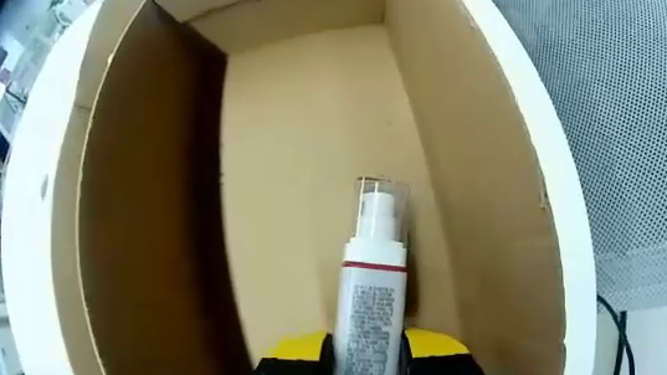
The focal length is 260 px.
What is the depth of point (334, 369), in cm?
9.2
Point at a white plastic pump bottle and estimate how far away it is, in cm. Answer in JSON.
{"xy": [369, 330], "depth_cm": 9.9}
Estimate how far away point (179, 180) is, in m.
0.120
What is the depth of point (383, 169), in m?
0.148
